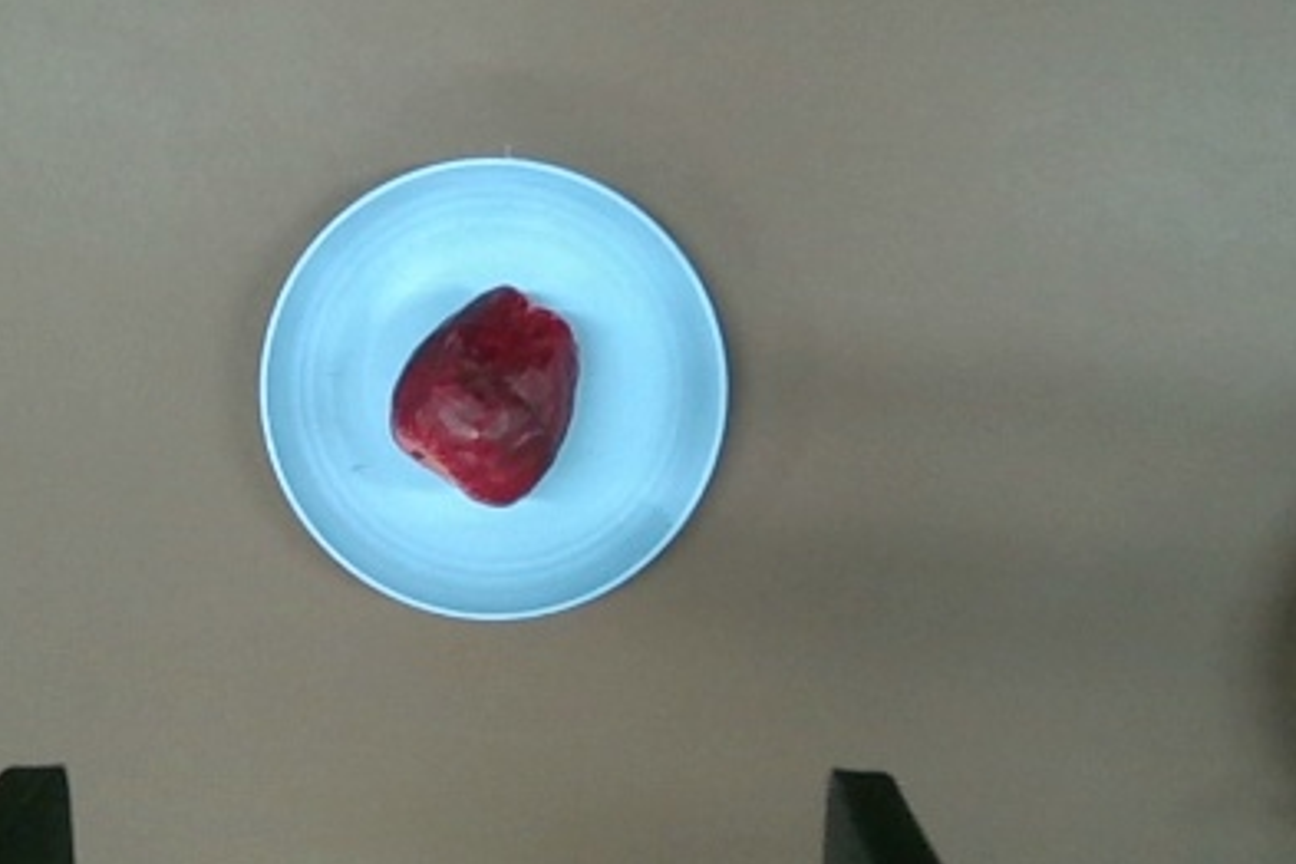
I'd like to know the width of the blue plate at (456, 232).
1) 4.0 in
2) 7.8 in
2
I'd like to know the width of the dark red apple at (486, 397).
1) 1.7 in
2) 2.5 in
2
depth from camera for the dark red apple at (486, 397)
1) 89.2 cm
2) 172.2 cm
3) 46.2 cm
3
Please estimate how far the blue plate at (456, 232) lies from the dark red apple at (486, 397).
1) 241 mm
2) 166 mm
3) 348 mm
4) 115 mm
4
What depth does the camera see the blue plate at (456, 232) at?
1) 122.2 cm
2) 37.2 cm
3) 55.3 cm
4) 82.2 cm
3
